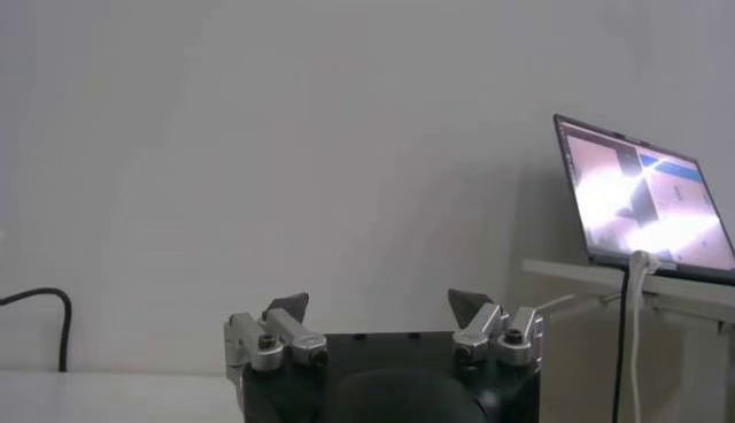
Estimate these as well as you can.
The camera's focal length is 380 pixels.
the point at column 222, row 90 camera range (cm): 54.2
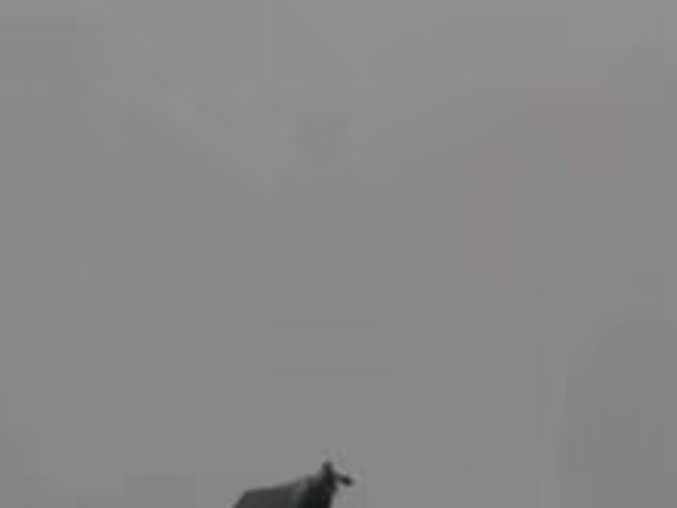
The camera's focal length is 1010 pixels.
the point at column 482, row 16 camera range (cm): 67.3
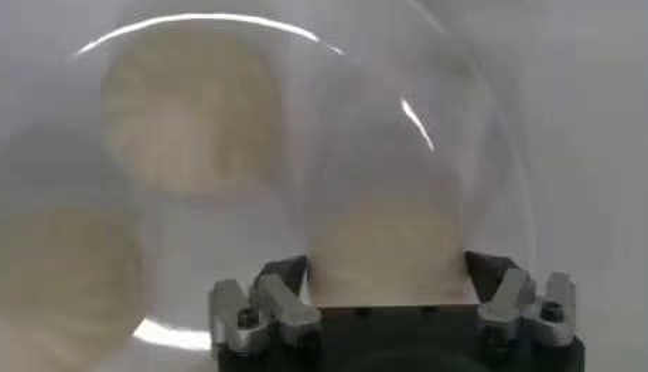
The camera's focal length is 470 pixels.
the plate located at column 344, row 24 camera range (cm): 23.4
